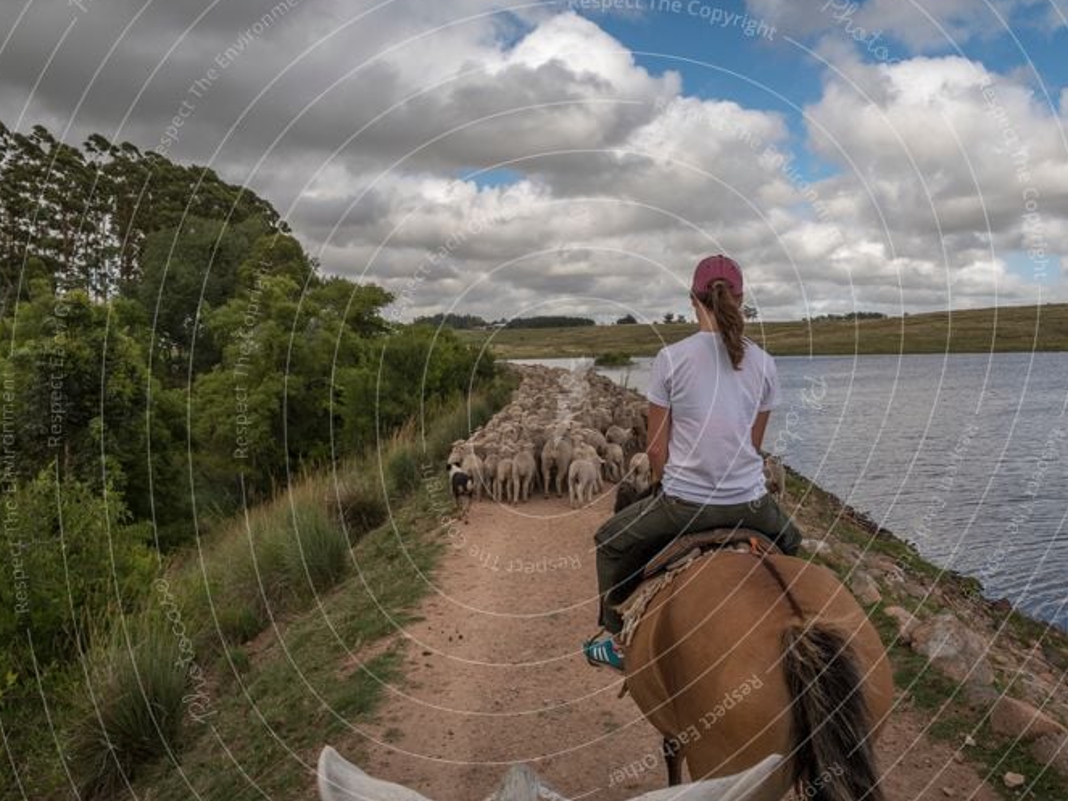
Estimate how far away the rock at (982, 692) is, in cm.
675.4
